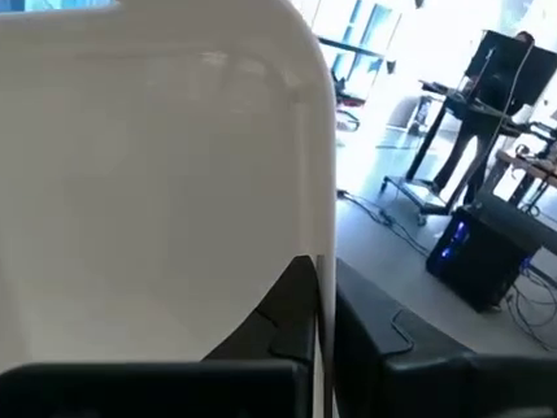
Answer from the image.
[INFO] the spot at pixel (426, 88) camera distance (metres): 4.12
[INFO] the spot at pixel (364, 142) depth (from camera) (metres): 4.76
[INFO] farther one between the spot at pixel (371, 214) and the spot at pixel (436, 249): spot at pixel (371, 214)
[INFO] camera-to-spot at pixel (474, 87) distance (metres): 3.41
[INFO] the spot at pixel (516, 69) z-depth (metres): 3.17
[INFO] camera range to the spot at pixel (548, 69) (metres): 3.08
